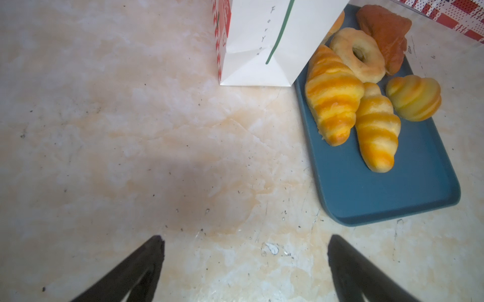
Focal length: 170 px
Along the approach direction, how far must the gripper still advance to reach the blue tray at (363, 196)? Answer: 12.3cm along the approach axis.
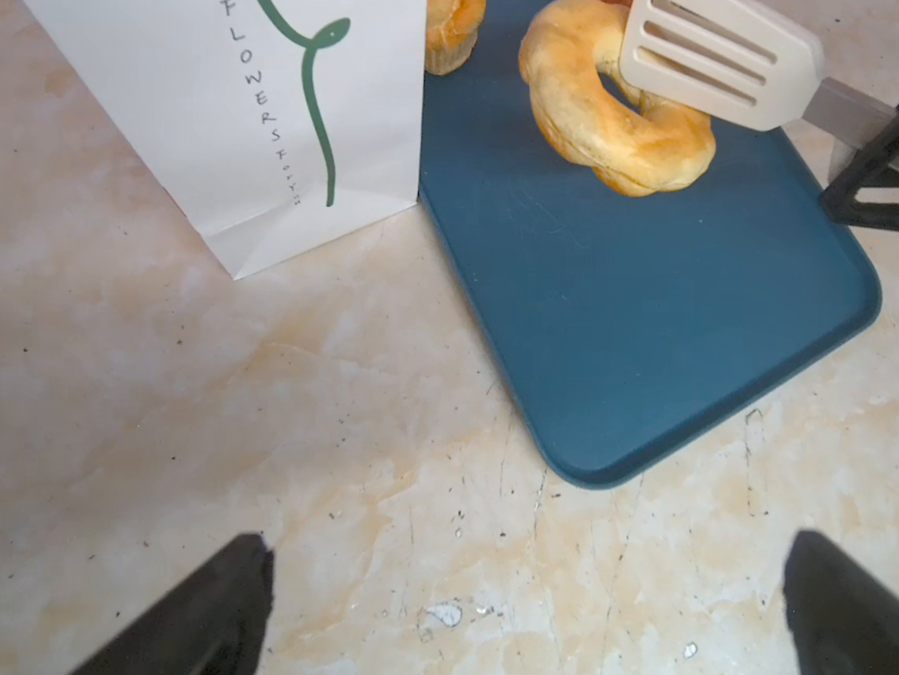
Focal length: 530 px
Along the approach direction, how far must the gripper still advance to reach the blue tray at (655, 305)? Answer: 22.4cm along the approach axis.
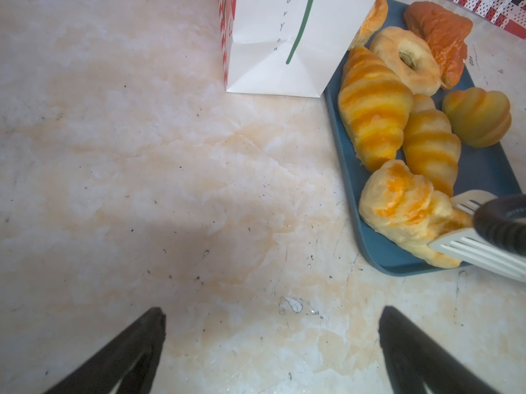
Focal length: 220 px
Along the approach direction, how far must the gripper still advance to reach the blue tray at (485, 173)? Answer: 22.1cm along the approach axis.
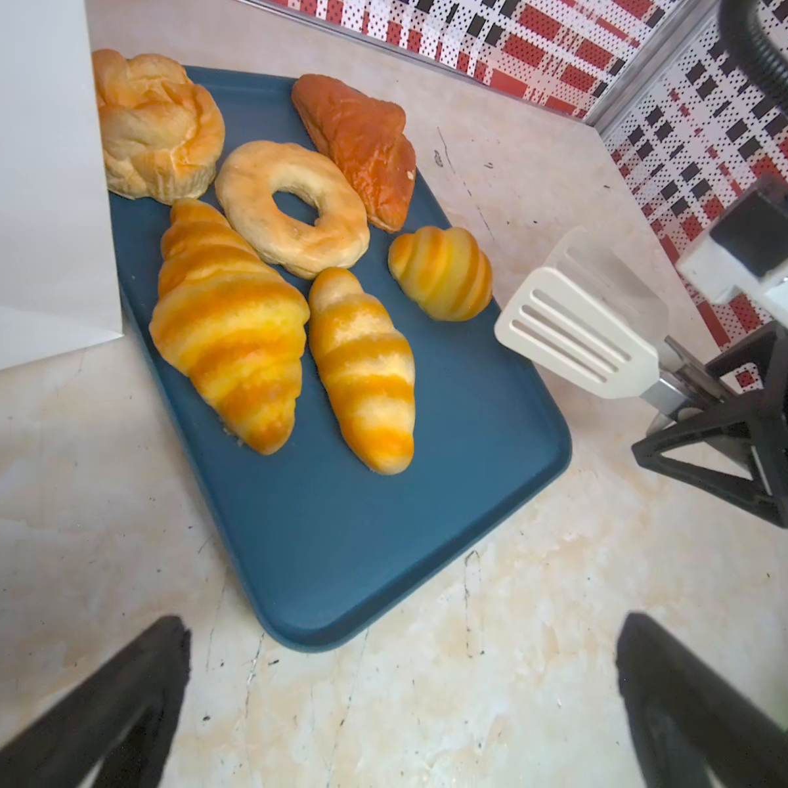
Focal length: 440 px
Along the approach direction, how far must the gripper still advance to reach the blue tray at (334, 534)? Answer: 13.0cm along the approach axis.
